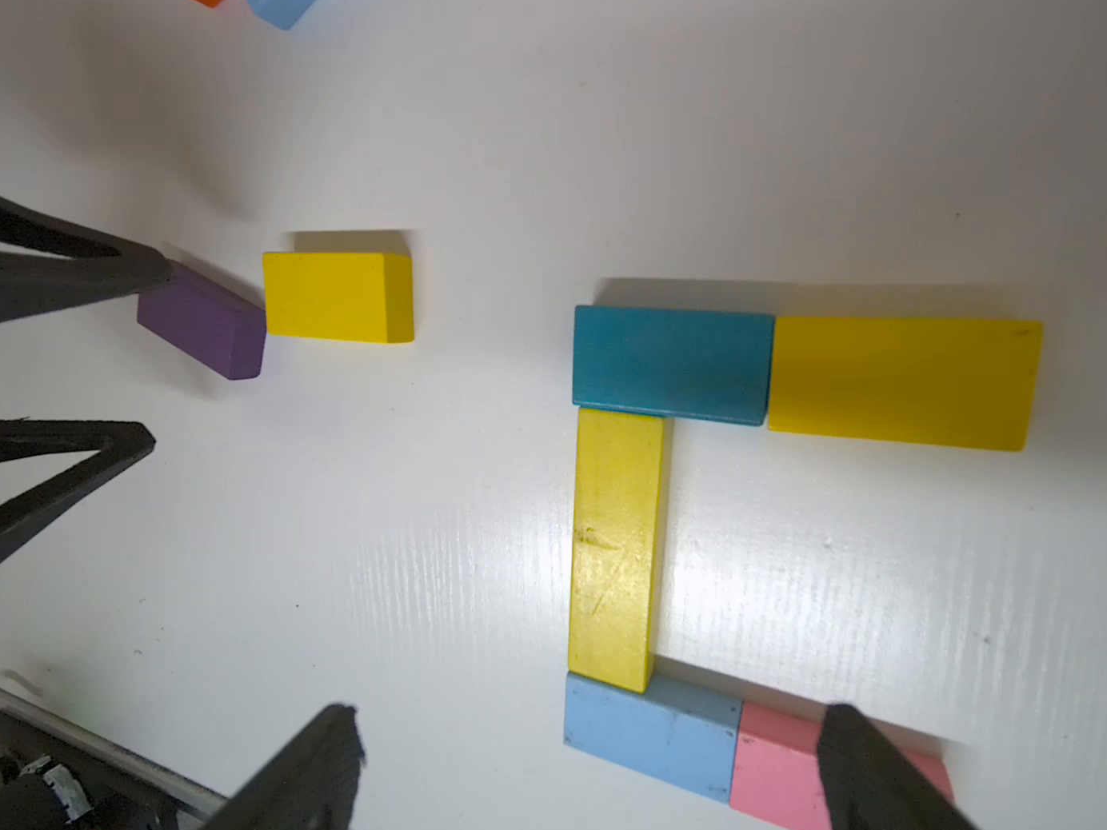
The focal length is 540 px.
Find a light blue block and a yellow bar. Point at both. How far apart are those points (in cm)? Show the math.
Light blue block: pixel (667, 733), depth ≈ 18.0 cm
Yellow bar: pixel (331, 293), depth ≈ 19.7 cm
Gap across the image ≈ 18.6 cm
Depth gap = 19.7 - 18.0 = 1.7 cm
Total distance = sqrt(gap across the image^2 + depth gap^2) = sqrt(18.6^2 + 1.7^2) = 18.7 cm
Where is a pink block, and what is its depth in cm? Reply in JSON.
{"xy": [779, 793], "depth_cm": 16.8}
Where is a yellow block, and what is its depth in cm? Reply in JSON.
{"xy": [902, 380], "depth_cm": 13.9}
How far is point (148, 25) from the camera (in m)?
0.221
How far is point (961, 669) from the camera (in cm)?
15.7
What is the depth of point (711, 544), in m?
0.178
